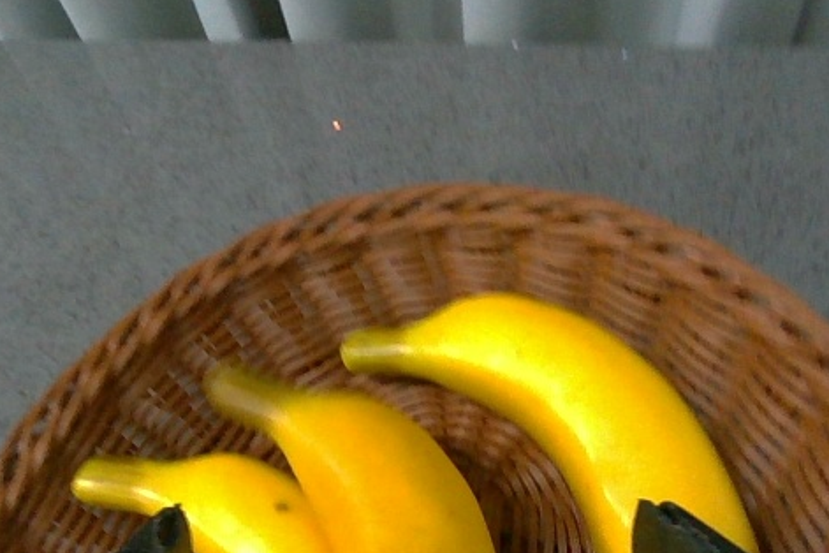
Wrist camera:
the banana @ [623, 439] distance from fingertips (cm) = 11.5
the basket @ [792, 407] left-right relation to gripper = right
the basket @ [792, 407] depth from viewpoint (cm) = 18.2
